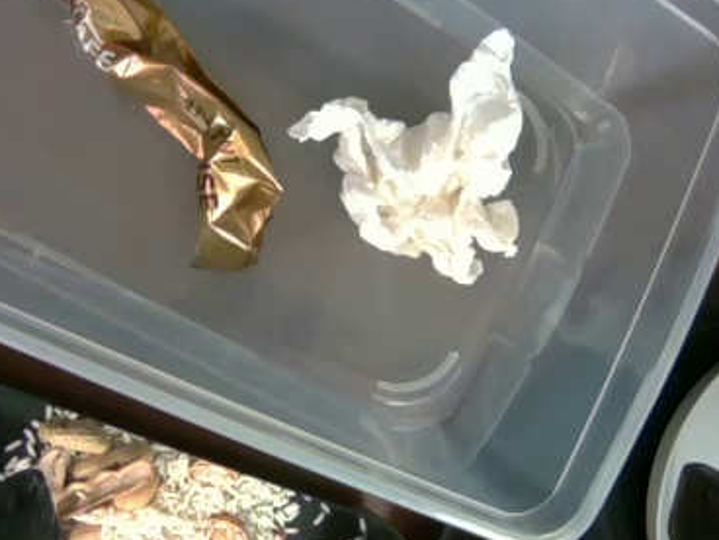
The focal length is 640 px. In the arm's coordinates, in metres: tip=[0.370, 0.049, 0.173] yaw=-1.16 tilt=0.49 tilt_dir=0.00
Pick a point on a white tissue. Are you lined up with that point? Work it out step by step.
White tissue: at (426, 169)
Going straight down, the gripper lands at: (276, 352)
Gap right in the picture ~ 0.052 m
Gap up in the picture ~ 0.074 m
Picture right, in the arm's axes = (cos(yaw), sin(yaw)) = (cos(-1.16), sin(-1.16)) = (0.399, -0.917)
Picture up, in the arm's axes = (-sin(yaw), cos(yaw)) = (0.917, 0.399)
Move = gap right * picture right + gap up * picture up = 0.052 * (0.399, -0.917) + 0.074 * (0.917, 0.399) = (0.089, -0.018) m
Target = tip + move = (0.370, 0.049) + (0.089, -0.018) = (0.459, 0.031) m
Distance to move = sqrt(0.089**2 + (-0.018)**2) = 0.091 m
Lined up (within 0.02 m)? 0.091 >= 0.02, so no
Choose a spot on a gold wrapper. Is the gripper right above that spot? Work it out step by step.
Gold wrapper: at (135, 44)
Going straight down, the gripper lands at: (276, 352)
Gap right in the picture ~ -0.054 m
Gap up in the picture ~ 0.115 m
Picture right, in the arm's axes = (cos(yaw), sin(yaw)) = (cos(-1.16), sin(-1.16)) = (0.399, -0.917)
Picture up, in the arm's axes = (-sin(yaw), cos(yaw)) = (0.917, 0.399)
Move = gap right * picture right + gap up * picture up = -0.054 * (0.399, -0.917) + 0.115 * (0.917, 0.399) = (0.084, 0.095) m
Target = tip + move = (0.370, 0.049) + (0.084, 0.095) = (0.454, 0.144) m
Distance to move = sqrt(0.084**2 + 0.095**2) = 0.127 m
Lined up (within 0.02 m)? 0.127 >= 0.02, so no
